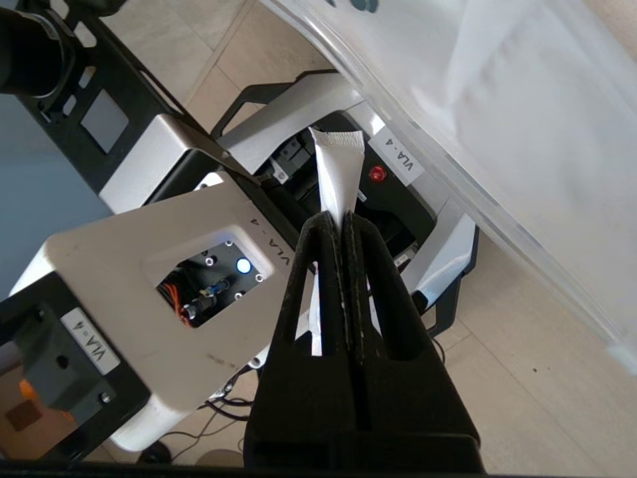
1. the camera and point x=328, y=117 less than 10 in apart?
no
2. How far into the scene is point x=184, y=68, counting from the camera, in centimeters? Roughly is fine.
120 cm
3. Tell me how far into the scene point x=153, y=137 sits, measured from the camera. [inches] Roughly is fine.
18 in
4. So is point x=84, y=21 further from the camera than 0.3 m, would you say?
yes
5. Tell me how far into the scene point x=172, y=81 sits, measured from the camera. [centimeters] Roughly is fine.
123 cm
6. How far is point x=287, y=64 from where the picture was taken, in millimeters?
1057 mm
